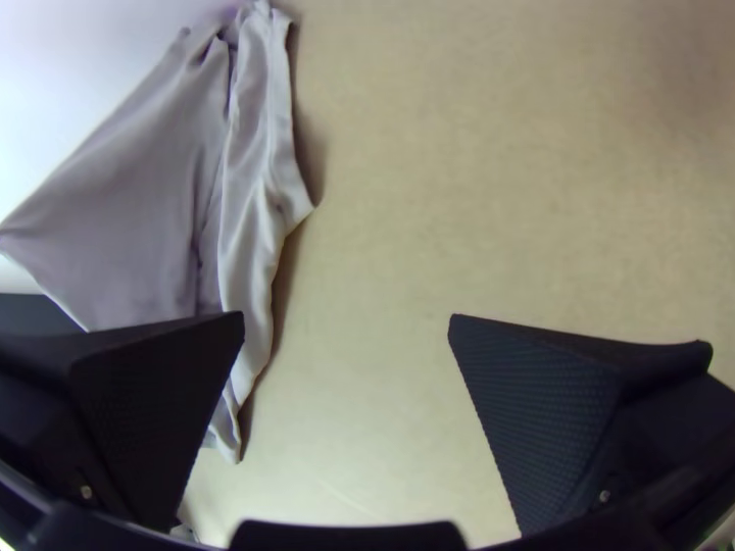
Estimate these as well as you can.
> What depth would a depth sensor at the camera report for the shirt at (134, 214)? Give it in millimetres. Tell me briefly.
278 millimetres, roughly.
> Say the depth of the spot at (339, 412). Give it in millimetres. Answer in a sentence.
The spot at (339, 412) sits about 255 millimetres away.
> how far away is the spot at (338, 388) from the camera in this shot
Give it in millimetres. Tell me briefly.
About 255 millimetres.
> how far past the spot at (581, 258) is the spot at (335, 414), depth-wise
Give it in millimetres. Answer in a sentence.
It's 85 millimetres farther away.
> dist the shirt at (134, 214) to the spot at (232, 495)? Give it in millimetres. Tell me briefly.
Roughly 334 millimetres.
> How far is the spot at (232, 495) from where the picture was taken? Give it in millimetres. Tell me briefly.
Maybe 336 millimetres.
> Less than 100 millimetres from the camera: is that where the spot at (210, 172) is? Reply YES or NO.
NO
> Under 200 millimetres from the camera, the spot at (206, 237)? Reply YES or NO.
NO
